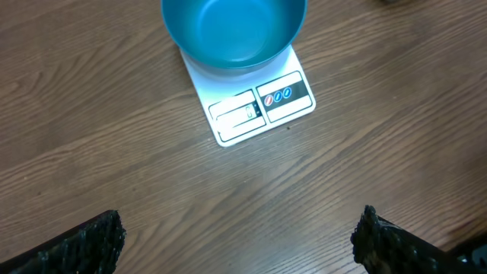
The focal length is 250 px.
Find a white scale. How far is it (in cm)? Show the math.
Pixel: (254, 98)
Opposite edges: (201, 101), (298, 61)
Span in the image = √((298 - 201)² + (101 - 61)²) = 105 px
True span ≈ 15.0 cm
Depth = focal length · true span / span in the image = 250 · 15.0 / 105 = 35.7 cm
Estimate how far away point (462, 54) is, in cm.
38.0
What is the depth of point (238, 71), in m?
0.32
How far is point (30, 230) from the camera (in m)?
0.35
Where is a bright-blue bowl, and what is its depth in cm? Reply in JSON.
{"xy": [232, 33], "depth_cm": 34.3}
